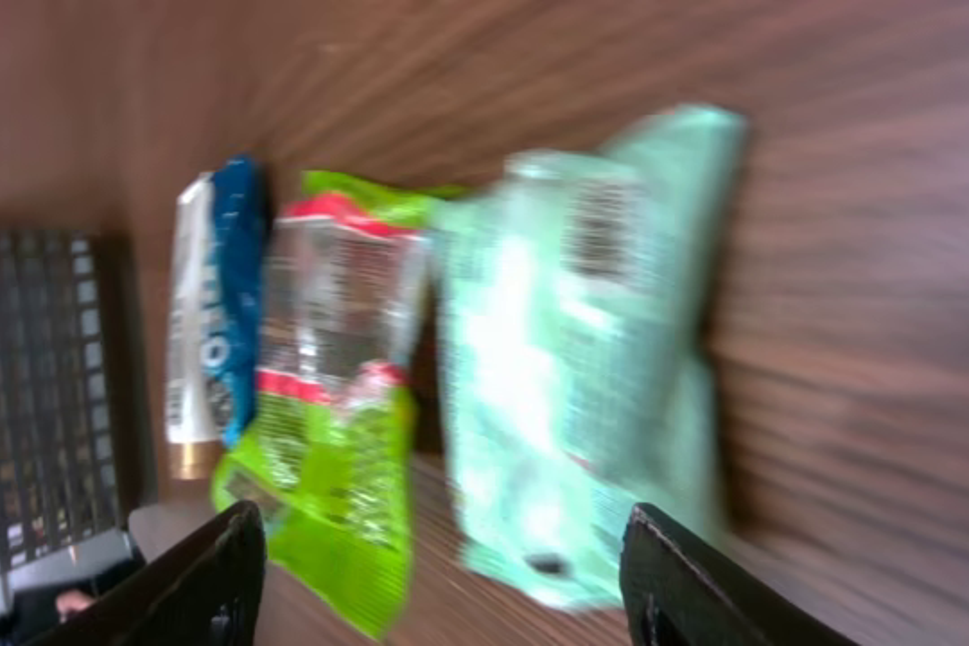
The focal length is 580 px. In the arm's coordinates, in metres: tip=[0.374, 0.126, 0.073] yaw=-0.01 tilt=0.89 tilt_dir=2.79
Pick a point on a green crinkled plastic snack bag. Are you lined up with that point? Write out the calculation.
Green crinkled plastic snack bag: at (314, 463)
Going straight down, the gripper lands at: (646, 442)
Offset right in the image ≈ -0.140 m
Offset up in the image ≈ -0.048 m
Image right, in the arm's axes = (cos(yaw), sin(yaw)) = (cos(-0.01), sin(-0.01)) = (1.000, -0.010)
Image up, in the arm's axes = (-sin(yaw), cos(yaw)) = (0.010, 1.000)
Move = offset right × image right + offset up × image up = -0.140 × (1.000, -0.010) + (-0.048) × (0.010, 1.000) = (-0.140, -0.047) m
Target = tip + move = (0.374, 0.126) + (-0.140, -0.047) = (0.234, 0.079) m
Distance to move = √((-0.140)² + (-0.047)²) = 0.148 m
Lined up (within 0.02 m)? 0.148 ≥ 0.02, so no
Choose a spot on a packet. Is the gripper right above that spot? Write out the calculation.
Packet: at (578, 250)
Going straight down, the gripper lands at: (646, 442)
Offset right in the image ≈ -0.017 m
Offset up in the image ≈ 0.044 m
Image right, in the arm's axes = (cos(yaw), sin(yaw)) = (cos(-0.01), sin(-0.01)) = (1.000, -0.010)
Image up, in the arm's axes = (-sin(yaw), cos(yaw)) = (0.010, 1.000)
Move = offset right × image right + offset up × image up = -0.017 × (1.000, -0.010) + 0.044 × (0.010, 1.000) = (-0.017, 0.044) m
Target = tip + move = (0.374, 0.126) + (-0.017, 0.044) = (0.357, 0.170) m
Distance to move = √((-0.017)² + 0.044²) = 0.047 m
Lined up (within 0.02 m)? 0.047 ≥ 0.02, so no
